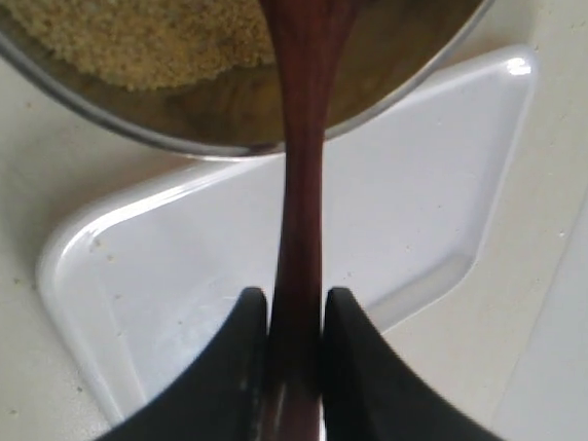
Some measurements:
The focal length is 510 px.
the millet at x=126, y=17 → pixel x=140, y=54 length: 9 mm
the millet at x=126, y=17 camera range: 99 mm
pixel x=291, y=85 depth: 105 mm
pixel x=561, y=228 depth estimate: 474 mm
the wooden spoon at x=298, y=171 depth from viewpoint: 103 mm
